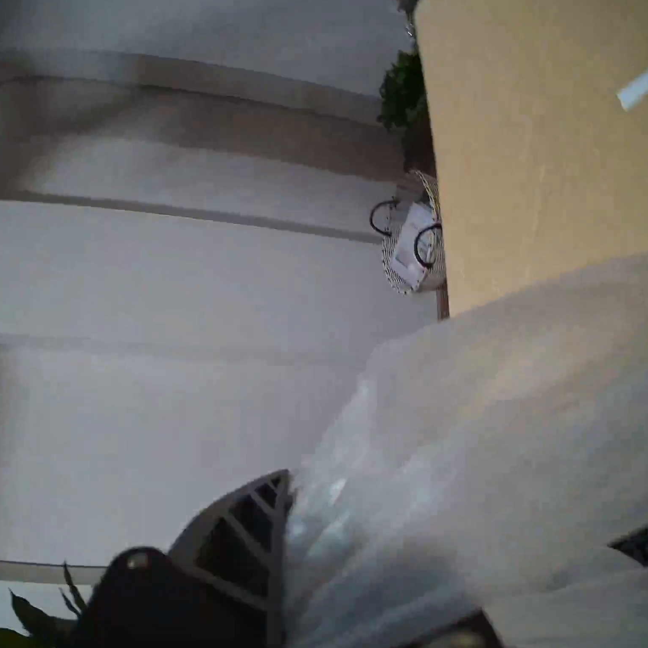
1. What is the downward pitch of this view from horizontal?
19°.
